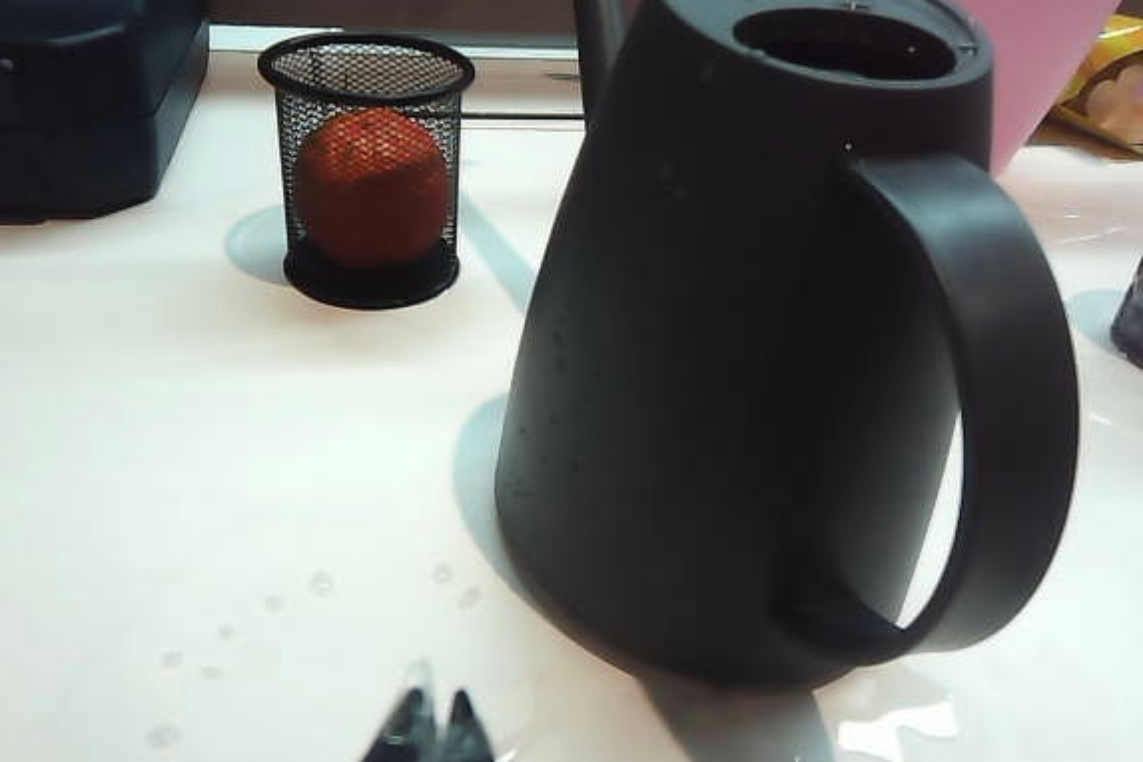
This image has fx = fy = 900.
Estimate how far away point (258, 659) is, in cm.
25.6
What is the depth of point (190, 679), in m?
0.250
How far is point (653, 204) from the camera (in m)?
0.212
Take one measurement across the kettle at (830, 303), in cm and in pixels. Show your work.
Real size ~ 13.0 cm
Endpoints: (542, 269), (1067, 332)
Size in the image = sqrt((1067 - 542)**2 + (332 - 269)**2) = 529 px
